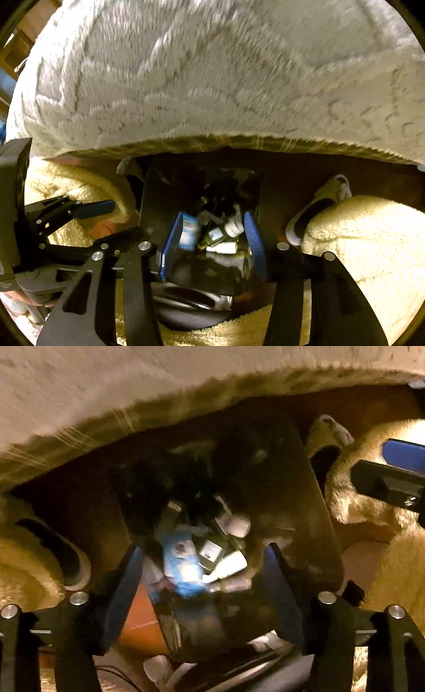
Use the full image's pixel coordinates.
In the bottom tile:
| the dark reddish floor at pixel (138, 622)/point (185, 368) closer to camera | Point (185, 368) |
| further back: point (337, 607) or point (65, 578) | Point (65, 578) |
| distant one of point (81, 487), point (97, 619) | Point (81, 487) |
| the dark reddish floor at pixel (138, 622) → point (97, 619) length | 38.2cm |
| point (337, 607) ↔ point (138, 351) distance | 11.5cm |
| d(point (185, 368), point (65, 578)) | 37.0cm |
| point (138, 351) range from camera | 7.3cm |
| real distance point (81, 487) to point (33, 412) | 35.6cm |
